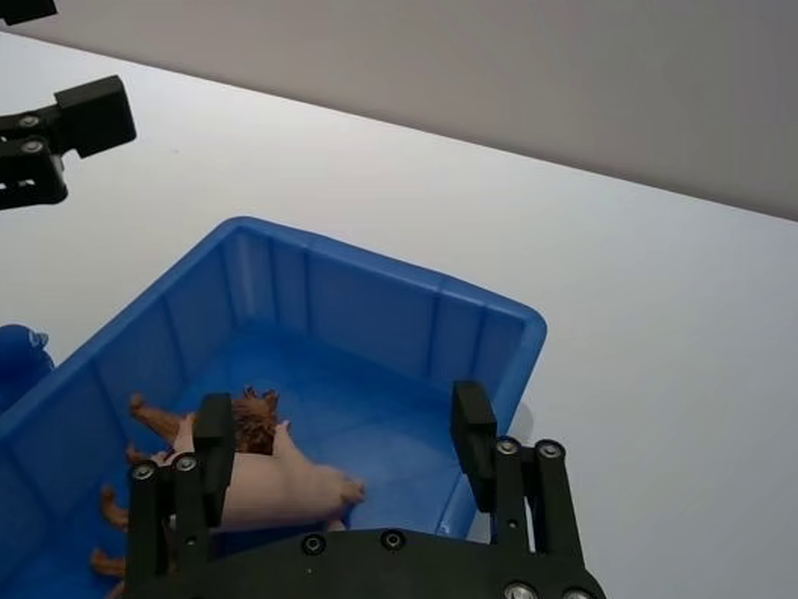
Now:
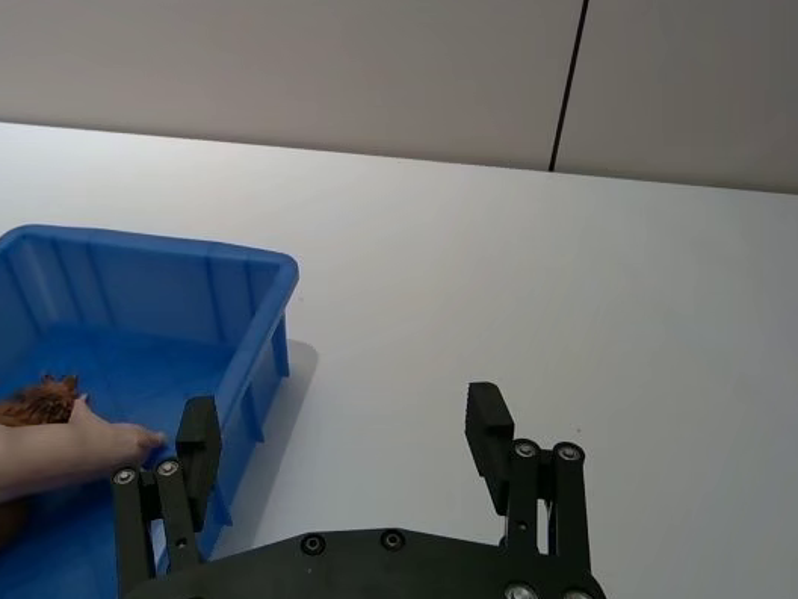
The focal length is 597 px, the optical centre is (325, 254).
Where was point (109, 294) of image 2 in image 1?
[315, 303]
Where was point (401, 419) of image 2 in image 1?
[635, 528]
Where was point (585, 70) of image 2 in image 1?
out of view
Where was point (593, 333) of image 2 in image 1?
out of view
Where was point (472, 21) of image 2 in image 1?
[782, 35]
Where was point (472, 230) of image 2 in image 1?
[729, 294]
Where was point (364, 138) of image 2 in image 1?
[596, 153]
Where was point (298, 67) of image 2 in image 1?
[537, 63]
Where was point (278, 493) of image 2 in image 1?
hidden
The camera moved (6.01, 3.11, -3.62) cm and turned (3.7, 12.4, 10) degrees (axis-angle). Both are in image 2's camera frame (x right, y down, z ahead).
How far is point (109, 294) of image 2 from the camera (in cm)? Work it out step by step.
Match in image 1: (315, 303)
Lens distortion: small
Corrected for the turn = (315, 303) rotated by (-3.7, -12.4, -10) degrees = (196, 356)
Parallax in x = 196 - 109 = 87 px
Pixels from centre = 196 - 325 = -129 px
Depth = (focal length * move right - pixels from centre * move ahead) / parallax = (597 * 6.01 - (-129) * (-3.62)) / 87 = (3587.97 - 466.98) / 87 = 3120.99 / 87 = 35.9 cm
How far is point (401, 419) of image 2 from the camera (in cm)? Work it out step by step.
Match in image 1: (635, 528)
Lens distortion: small
Corrected for the turn = (635, 528) rotated by (-3.7, -12.4, -10) degrees = (534, 504)
Parallax in x = 534 - 401 = 133 px
Pixels from centre = 534 - 325 = 209 px
Depth = (focal length * move right - pixels from centre * move ahead) / parallax = (597 * 6.01 - 209 * (-3.62)) / 133 = (3587.97 - (-756.58)) / 133 = 4344.55 / 133 = 32.7 cm
